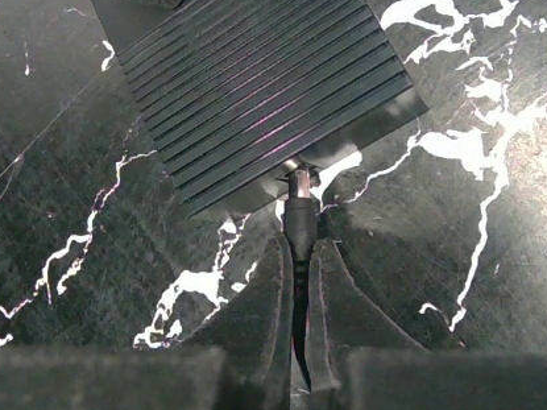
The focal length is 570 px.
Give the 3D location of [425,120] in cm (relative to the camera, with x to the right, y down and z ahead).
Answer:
(4.1, -2.3, 15.2)

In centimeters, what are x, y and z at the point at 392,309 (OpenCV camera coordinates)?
(3.2, 2.8, 15.4)

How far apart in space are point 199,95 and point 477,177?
75 mm

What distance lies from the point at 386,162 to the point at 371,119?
2.5cm

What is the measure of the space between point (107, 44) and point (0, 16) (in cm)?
4.8

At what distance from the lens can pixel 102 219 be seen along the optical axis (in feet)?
0.617

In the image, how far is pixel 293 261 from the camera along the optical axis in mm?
127

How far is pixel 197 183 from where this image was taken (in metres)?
0.143

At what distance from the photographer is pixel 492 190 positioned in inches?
5.73

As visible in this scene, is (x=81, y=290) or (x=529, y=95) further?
(x=81, y=290)

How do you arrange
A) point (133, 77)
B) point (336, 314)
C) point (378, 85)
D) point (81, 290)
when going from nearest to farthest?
1. point (336, 314)
2. point (378, 85)
3. point (133, 77)
4. point (81, 290)

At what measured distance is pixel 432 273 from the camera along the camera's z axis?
0.151 m

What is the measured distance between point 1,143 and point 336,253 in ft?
0.442

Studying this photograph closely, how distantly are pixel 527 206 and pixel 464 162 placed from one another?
0.064 ft

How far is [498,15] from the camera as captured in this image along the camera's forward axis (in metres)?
0.146

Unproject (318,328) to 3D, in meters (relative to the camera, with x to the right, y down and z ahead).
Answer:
(0.007, 0.019, 0.088)

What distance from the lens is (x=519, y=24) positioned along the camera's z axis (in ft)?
0.472

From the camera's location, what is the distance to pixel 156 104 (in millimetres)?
148

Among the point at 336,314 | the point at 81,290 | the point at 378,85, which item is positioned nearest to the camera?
the point at 336,314

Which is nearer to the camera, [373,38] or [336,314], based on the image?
[336,314]

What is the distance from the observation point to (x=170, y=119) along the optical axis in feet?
0.480

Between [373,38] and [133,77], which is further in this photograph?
[133,77]
